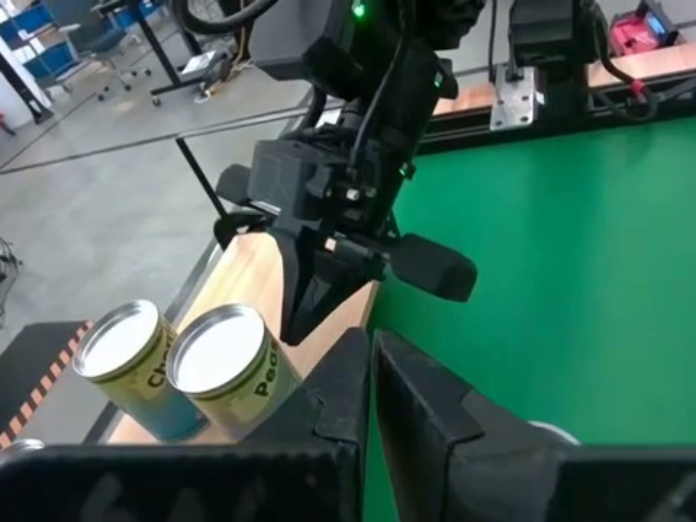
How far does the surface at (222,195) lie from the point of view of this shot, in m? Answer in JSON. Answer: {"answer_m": 0.333}
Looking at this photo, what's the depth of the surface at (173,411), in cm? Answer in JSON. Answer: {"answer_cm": 33.9}
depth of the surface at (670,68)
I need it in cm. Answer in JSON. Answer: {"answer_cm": 58.0}
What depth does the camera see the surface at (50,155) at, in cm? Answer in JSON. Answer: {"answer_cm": 429.5}
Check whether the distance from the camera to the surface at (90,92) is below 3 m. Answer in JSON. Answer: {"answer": false}
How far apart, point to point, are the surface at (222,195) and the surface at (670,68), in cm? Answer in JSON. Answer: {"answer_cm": 56.8}
